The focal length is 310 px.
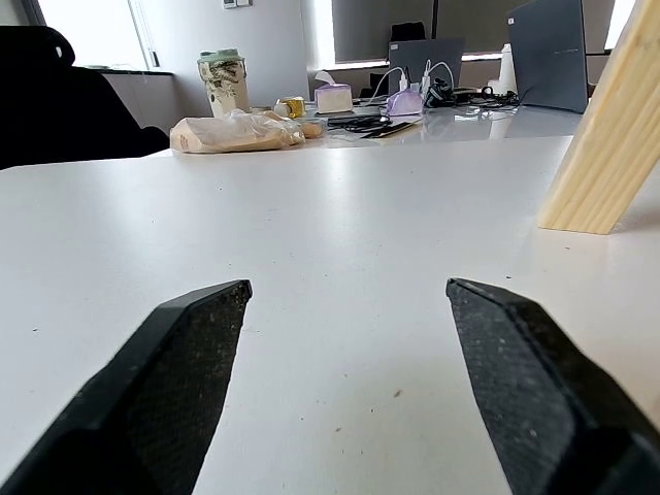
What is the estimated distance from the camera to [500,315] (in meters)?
0.07

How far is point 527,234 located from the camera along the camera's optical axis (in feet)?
0.64

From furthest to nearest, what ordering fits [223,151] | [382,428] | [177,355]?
[223,151]
[382,428]
[177,355]

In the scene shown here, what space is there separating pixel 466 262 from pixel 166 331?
6.12 inches

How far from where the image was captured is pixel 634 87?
147 mm

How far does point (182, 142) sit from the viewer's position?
48.3 centimetres

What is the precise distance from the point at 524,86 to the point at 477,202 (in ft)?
2.80

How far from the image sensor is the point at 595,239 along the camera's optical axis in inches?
7.27

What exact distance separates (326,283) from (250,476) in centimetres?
9.8

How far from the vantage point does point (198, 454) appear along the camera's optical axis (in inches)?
2.84

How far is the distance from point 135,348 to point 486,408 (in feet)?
0.26

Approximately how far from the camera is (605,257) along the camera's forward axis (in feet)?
0.55

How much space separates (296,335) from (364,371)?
0.116 ft

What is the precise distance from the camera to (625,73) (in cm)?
14.6

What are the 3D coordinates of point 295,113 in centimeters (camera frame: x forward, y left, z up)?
(83.2, 11.6, 40.8)

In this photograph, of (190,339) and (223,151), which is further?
(223,151)

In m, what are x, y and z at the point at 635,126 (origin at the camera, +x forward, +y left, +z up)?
(0.156, -0.151, 0.072)

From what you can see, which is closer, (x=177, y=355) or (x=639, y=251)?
(x=177, y=355)

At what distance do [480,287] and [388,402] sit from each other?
0.157 feet

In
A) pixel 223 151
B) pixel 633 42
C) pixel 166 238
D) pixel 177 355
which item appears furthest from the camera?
pixel 223 151

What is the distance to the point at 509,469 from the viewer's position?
69 millimetres

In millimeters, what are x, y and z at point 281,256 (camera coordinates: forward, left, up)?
(196, 37, 7)
